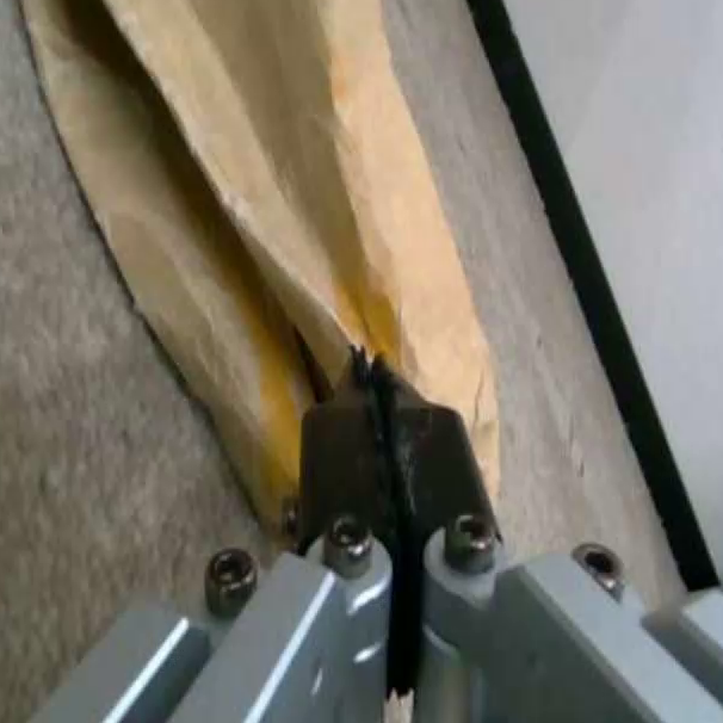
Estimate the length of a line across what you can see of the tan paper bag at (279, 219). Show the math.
True size ≈ 9.4 cm
Edges: (121, 267), (430, 175)
Size in pixels = √((430 - 121)² + (267 - 175)²) = 322 px
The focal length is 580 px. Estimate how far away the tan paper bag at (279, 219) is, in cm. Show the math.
Depth = focal length · true size / size in pixels = 580 · 9.4 / 322 = 16.9 cm
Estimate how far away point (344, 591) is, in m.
0.09
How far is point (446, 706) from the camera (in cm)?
9.6
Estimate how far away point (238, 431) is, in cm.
17.1
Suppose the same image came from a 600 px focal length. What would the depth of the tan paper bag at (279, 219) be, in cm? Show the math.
Depth = focal length · true size / size in pixels = 600 · 9.4 / 322 = 17.5 cm
